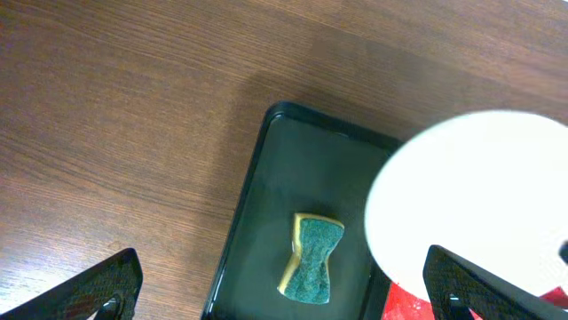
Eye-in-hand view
Query: Locate the white plate and estimate the distance from the camera (cm).
Result: x=470, y=196, 24.0 cm
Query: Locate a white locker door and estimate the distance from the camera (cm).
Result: I don't see any white locker door in this image.
